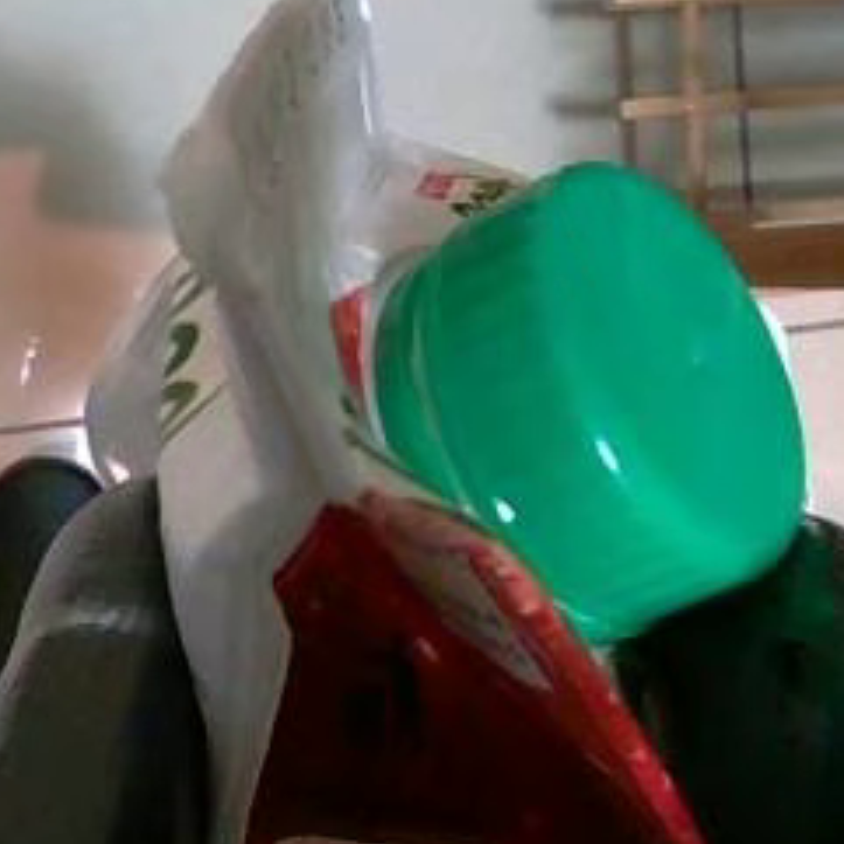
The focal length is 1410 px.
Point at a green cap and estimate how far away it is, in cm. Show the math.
Position in the image: (583, 379)
Edges: (455, 231), (751, 576)
Apparent size = √((751 - 455)² + (576 - 231)²) = 455 px
Actual size ≈ 2.5 cm
Distance = focal length · actual size / apparent size = 1410 · 2.5 / 455 = 7.7 cm
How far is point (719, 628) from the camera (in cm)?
7.7
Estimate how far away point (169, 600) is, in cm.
7.7
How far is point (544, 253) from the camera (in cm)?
7.4
